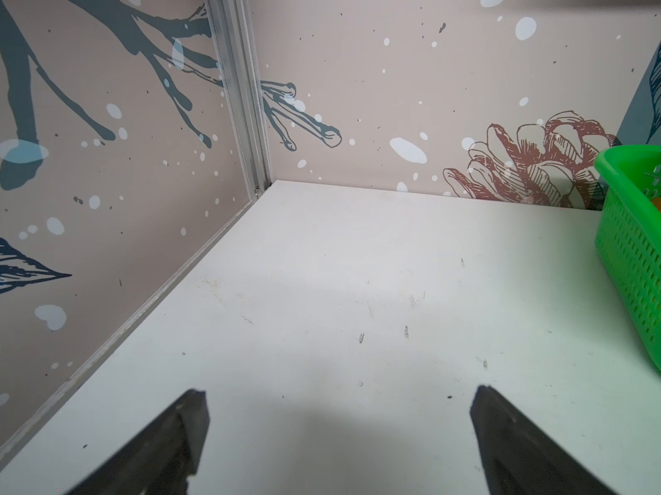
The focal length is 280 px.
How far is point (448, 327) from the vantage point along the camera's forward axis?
24.3 centimetres

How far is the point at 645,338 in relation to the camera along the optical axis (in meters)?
0.21

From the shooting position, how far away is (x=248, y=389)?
213 mm

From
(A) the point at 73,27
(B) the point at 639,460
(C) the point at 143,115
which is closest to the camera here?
(B) the point at 639,460

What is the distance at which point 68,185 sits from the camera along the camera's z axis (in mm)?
261

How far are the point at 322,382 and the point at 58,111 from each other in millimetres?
311

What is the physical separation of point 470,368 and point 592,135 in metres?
0.39

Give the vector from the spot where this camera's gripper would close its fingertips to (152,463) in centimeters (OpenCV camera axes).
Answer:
(-4.8, 0.2, -2.5)

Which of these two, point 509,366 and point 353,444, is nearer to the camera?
point 353,444

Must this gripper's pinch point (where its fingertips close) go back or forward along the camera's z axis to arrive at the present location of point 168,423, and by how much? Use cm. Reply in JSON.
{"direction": "back", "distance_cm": 1.7}

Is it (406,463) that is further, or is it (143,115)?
(143,115)

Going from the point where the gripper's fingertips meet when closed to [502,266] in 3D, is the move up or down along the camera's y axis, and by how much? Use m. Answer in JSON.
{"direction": "up", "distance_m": 0.029}

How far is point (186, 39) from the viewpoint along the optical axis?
0.36m

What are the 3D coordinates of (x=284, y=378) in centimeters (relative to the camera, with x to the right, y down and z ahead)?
(-3.5, 9.4, 21.7)

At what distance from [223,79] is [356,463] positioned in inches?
18.97

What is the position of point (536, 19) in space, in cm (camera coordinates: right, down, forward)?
(25.8, -26.8, 33.2)

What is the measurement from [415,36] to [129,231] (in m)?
0.43

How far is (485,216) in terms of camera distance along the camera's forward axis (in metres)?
0.38

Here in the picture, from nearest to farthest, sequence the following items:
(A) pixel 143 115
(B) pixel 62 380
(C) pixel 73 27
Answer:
(C) pixel 73 27, (B) pixel 62 380, (A) pixel 143 115

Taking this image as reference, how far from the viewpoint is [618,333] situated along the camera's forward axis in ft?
0.75

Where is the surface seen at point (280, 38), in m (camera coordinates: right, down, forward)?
(-0.075, -0.296, 0.417)

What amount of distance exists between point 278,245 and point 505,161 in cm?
36.7

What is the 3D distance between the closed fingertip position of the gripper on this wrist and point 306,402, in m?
0.12

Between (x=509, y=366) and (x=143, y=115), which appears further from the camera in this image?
(x=143, y=115)

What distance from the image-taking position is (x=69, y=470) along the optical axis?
18.1 centimetres

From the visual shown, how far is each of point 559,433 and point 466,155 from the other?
36.4 cm

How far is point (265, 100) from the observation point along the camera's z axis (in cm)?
47.3
